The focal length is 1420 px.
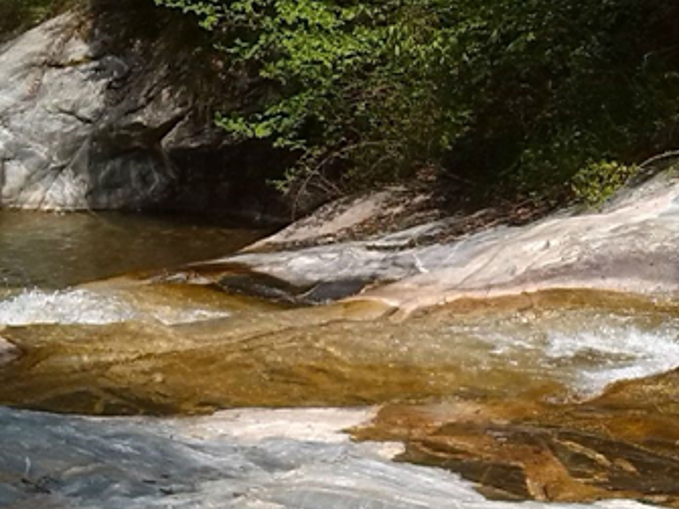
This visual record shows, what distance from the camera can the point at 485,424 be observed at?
6.50 metres

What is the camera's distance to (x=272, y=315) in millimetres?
8982

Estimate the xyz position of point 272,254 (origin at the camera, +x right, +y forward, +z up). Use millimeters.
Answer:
(-505, 10834, 1)

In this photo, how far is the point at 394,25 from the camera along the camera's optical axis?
1253 cm

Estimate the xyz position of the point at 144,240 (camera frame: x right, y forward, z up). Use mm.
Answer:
(-1885, 13915, 140)

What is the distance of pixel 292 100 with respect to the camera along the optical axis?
12.9 metres

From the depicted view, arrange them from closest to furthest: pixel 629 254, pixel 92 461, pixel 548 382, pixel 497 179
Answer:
pixel 92 461 → pixel 548 382 → pixel 629 254 → pixel 497 179

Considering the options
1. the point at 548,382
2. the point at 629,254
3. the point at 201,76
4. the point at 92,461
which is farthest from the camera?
the point at 201,76

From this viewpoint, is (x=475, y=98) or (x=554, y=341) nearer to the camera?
(x=554, y=341)

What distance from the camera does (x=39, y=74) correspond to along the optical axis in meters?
16.0

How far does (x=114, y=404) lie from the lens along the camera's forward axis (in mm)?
7218

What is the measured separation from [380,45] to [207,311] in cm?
414

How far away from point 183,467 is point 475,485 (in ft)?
3.70

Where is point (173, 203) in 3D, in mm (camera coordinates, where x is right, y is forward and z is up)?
(-1775, 15319, 544)

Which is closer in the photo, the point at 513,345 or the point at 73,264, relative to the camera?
the point at 513,345

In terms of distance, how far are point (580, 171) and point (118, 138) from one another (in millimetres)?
6489

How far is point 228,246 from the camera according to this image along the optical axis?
13.5 meters

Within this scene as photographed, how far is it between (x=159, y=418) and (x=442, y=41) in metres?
6.13

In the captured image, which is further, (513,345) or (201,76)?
(201,76)

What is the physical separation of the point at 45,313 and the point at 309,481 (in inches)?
177

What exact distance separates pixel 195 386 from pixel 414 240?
3.68 meters

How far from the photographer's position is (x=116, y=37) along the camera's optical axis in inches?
625

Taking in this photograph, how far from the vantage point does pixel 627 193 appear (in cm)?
1014
